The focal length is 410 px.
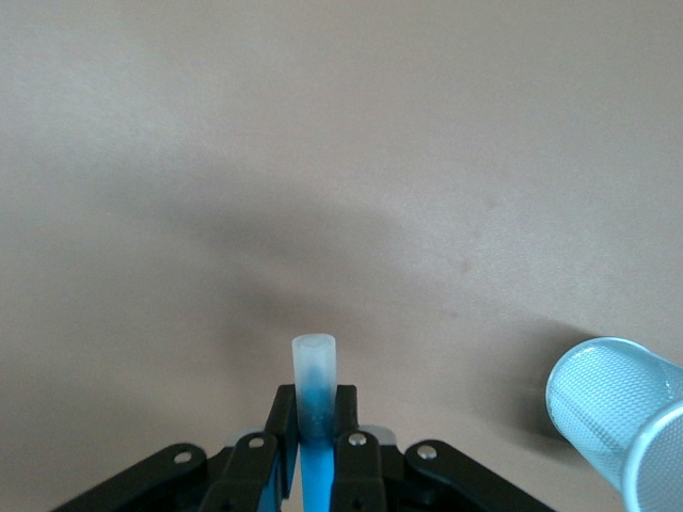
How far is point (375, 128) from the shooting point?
283 millimetres

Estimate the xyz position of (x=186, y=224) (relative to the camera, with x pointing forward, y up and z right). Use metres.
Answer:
(0.298, 0.024, -0.114)

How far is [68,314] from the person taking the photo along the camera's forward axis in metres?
0.310

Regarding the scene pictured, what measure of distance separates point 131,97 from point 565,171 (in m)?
0.308

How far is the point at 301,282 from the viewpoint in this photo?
295 mm

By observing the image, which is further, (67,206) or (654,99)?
(67,206)

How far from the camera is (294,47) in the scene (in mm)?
284

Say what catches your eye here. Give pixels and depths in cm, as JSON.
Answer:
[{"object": "blue marker", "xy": [314, 403], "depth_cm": 14.8}, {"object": "blue cup", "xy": [624, 412], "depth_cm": 20.6}]

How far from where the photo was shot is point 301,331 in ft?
0.974

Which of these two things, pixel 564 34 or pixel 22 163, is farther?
pixel 22 163

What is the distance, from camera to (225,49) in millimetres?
288

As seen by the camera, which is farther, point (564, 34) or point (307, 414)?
point (564, 34)

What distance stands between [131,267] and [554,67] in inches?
12.86

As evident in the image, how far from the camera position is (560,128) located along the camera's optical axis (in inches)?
10.77

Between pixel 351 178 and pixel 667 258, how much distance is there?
0.219m

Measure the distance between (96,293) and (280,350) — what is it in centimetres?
14.5

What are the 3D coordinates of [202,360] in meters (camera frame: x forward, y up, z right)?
(0.304, -0.076, -0.105)

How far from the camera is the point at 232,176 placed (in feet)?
0.963
